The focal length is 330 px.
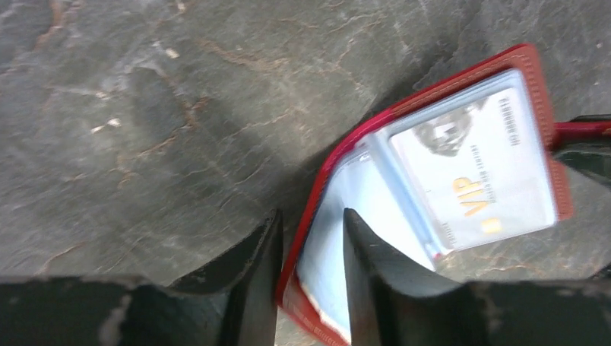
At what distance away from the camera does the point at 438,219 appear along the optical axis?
0.537ft

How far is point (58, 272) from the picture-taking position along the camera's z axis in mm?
128

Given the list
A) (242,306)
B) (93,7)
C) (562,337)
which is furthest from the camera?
(93,7)

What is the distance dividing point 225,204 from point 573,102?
0.216m

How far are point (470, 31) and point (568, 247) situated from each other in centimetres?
21.3

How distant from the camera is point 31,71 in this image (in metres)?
0.104

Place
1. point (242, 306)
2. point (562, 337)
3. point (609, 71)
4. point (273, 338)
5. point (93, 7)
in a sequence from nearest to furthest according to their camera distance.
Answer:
point (562, 337) → point (242, 306) → point (93, 7) → point (273, 338) → point (609, 71)

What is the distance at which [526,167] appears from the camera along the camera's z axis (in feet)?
0.477

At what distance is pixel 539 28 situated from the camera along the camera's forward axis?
168 mm

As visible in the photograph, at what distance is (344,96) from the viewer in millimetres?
143

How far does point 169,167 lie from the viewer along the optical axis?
0.129 m

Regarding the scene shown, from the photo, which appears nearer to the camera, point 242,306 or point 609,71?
point 242,306

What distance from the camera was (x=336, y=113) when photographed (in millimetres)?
145

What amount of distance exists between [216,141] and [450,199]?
112 millimetres

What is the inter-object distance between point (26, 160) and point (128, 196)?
3.2 cm

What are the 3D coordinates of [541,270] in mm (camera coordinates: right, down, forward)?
(190, 78, 254)

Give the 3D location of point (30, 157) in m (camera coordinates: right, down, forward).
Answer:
(-0.092, -0.005, 0.112)

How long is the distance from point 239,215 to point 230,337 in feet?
0.270

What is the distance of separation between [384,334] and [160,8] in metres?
0.117

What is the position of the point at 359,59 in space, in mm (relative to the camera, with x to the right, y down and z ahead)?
(23, -48, 140)

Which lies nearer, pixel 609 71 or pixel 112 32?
pixel 112 32

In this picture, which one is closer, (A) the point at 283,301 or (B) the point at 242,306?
(B) the point at 242,306

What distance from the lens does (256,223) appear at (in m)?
0.150
